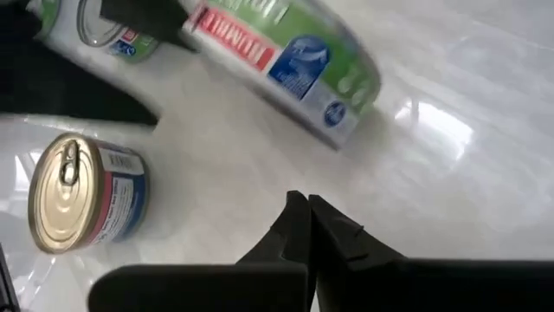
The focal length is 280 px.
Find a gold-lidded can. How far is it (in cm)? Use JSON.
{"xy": [89, 183], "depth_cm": 18.4}
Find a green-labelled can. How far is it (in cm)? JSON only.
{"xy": [133, 42], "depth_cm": 23.3}
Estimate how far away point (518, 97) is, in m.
0.12
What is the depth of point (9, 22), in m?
0.10
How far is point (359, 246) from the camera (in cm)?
6.5
